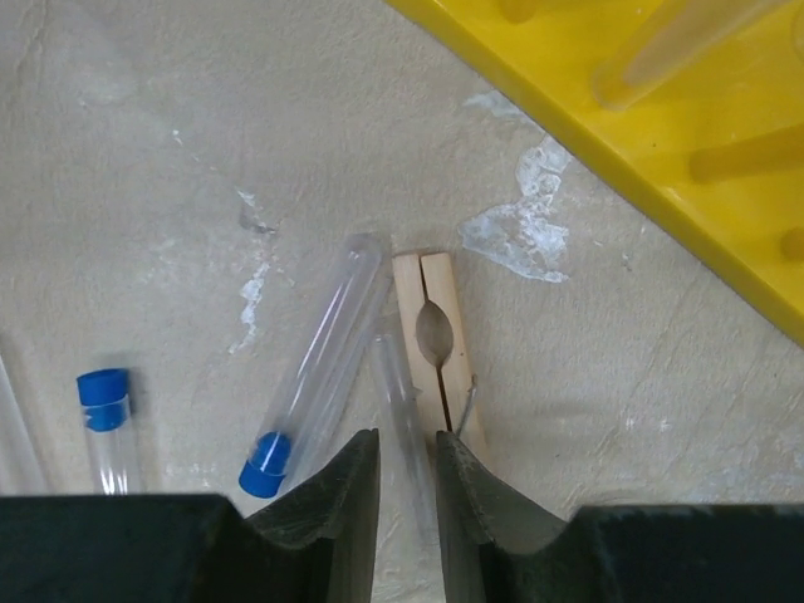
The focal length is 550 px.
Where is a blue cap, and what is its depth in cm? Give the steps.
Location: (103, 383)
Edges: (102, 369), (102, 431)
Size in the image = 431 − 369 = 62 px
Actual size ≈ 1.9 cm
Distance = focal length × actual size / size in the image = 550 × 1.9 / 62 = 16.9 cm
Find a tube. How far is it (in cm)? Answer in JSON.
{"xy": [18, 478], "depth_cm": 17.8}
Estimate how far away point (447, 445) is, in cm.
13.2
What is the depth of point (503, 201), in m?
0.157
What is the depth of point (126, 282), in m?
0.167
